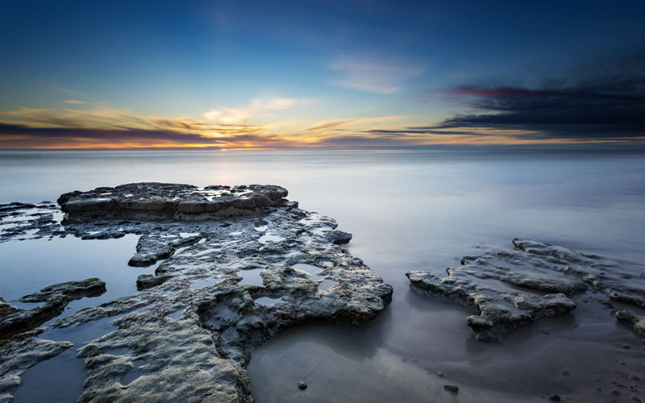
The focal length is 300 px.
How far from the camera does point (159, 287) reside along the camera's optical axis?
175 inches

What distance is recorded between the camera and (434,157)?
6862 cm

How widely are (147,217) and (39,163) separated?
54061mm

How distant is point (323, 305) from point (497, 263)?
3616 millimetres

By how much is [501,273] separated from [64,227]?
10.3 metres

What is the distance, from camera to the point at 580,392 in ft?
8.92

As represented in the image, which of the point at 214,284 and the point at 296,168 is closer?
the point at 214,284

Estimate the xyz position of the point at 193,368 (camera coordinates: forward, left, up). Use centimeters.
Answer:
(266, 114, -149)

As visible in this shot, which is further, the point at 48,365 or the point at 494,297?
the point at 494,297

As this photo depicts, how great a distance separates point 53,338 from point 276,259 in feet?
10.6

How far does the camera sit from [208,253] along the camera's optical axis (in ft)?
19.5

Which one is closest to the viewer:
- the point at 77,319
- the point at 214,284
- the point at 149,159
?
the point at 77,319

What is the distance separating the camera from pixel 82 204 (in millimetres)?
8711

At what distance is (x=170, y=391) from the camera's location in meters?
2.42

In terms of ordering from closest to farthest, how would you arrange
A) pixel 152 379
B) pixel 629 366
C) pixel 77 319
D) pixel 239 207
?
pixel 152 379
pixel 629 366
pixel 77 319
pixel 239 207

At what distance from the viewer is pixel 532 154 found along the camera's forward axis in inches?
3000

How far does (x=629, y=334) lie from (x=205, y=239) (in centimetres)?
717

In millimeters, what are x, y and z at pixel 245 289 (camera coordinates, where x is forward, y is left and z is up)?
(4262, 1095, -1256)

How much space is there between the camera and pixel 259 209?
30.9 feet

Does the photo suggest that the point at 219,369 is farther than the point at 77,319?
No

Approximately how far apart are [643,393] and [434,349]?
175cm

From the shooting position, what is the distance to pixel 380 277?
4.93 metres

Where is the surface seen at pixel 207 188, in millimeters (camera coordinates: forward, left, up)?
(13297, 5099, 590)
